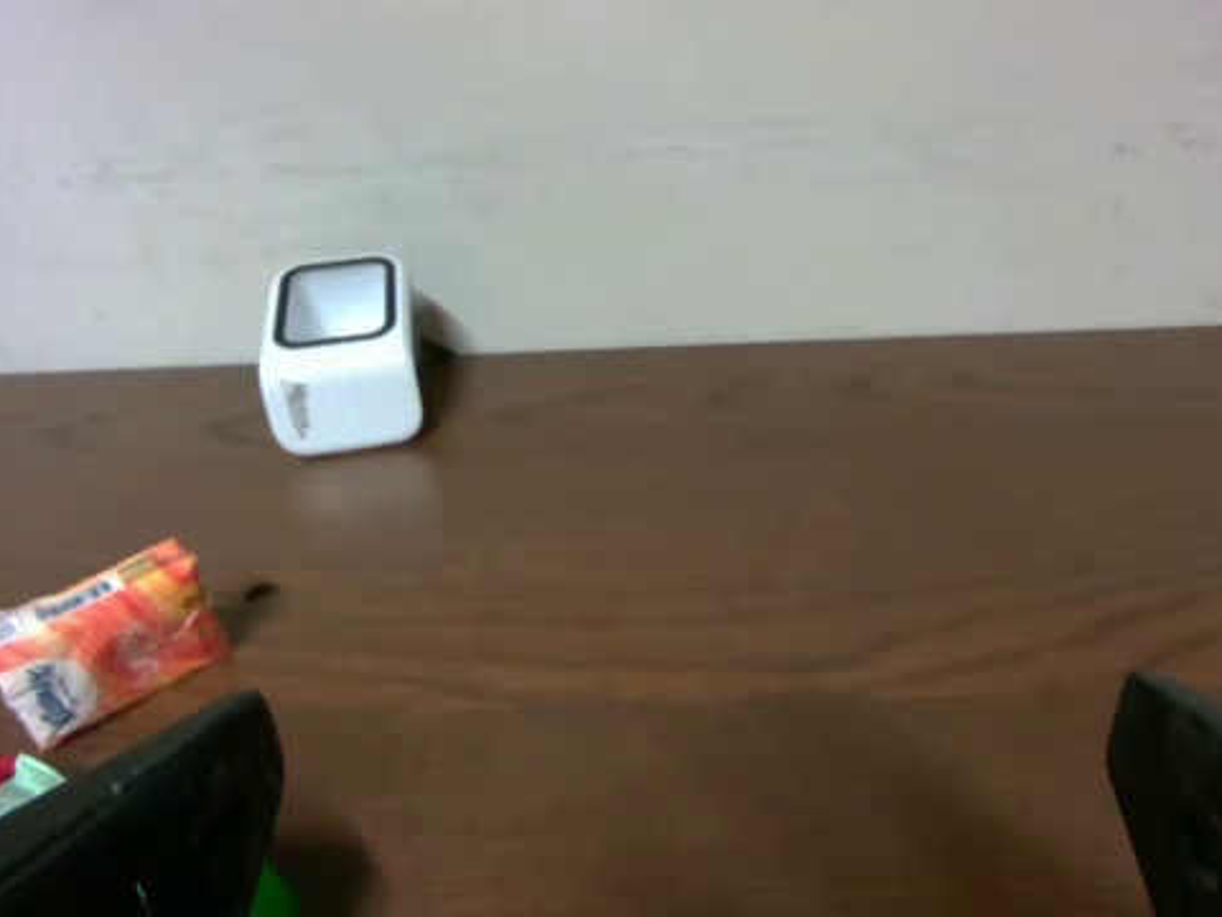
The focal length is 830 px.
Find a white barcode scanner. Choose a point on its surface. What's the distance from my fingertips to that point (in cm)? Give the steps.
Where the fingertips would meet: at (678, 758), depth ≈ 9.5 cm
White barcode scanner: at (339, 332), depth ≈ 49.8 cm
Ahead = object depth − fingertip depth = 49.8 − 9.5 = 40.3 cm
Right of the fingertips ≈ -20.6 cm
Down from the fingertips ≈ -10.9 cm
Straight-line distance = √(ahead² + right² + down²) = √(40.3² + (-20.6)² + (-10.9)²) = 46.6 cm
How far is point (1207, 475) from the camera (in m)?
0.423
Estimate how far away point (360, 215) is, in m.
0.563
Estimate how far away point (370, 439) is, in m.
0.495
